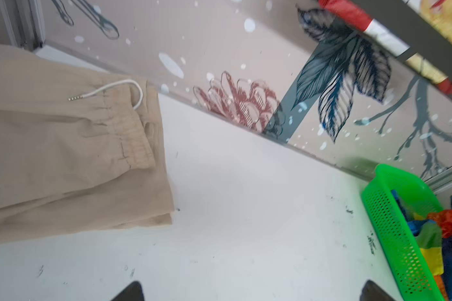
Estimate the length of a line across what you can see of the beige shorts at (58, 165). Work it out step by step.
Physical size ~ 25.9 cm
Edge pixels: (58, 62), (58, 234)
Size in pixels = 234 - 62 = 172 px
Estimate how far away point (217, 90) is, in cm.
55.5
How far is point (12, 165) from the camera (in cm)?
26.6
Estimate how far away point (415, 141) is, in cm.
67.8
